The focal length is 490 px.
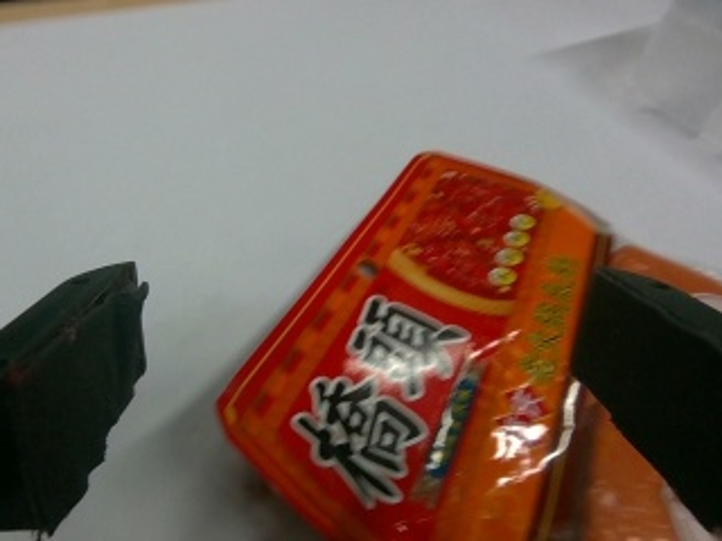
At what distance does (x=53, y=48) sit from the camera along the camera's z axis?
23.4 centimetres

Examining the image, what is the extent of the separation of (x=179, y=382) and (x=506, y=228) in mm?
134

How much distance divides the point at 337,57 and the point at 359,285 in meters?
0.18

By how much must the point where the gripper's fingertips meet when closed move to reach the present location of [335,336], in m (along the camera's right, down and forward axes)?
(-0.006, 0.012, 0.033)

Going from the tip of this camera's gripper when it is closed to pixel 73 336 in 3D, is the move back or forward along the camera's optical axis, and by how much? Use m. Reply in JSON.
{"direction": "back", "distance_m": 0.046}

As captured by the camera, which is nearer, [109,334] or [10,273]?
[109,334]

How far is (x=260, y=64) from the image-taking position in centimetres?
26.5

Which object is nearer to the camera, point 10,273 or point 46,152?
point 10,273

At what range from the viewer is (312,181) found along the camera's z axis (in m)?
0.21

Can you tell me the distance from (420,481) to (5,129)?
208mm

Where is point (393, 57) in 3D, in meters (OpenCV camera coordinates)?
(0.019, -0.130, 0.301)

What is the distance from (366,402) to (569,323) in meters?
0.07

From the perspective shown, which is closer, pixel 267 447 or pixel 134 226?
pixel 267 447

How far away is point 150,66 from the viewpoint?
241mm

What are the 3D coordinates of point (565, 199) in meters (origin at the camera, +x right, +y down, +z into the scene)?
(0.095, -0.033, 0.239)

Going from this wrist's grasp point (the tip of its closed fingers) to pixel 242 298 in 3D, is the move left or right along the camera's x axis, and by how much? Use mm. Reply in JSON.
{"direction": "left", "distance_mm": 39}

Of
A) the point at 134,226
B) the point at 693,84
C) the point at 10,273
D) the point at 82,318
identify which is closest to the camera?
the point at 82,318

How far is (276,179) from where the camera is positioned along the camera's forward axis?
0.677 feet

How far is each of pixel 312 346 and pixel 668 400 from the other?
88mm

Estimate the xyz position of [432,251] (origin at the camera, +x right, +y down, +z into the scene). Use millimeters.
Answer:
(26, -7, 185)

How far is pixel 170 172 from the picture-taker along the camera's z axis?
195 mm

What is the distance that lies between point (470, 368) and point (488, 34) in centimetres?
28.3

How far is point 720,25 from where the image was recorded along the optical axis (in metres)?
0.28

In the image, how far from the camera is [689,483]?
7.4cm

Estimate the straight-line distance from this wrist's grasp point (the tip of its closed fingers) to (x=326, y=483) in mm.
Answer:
44

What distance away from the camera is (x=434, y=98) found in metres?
0.28

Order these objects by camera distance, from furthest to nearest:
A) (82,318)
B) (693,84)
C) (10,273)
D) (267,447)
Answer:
(693,84), (10,273), (267,447), (82,318)
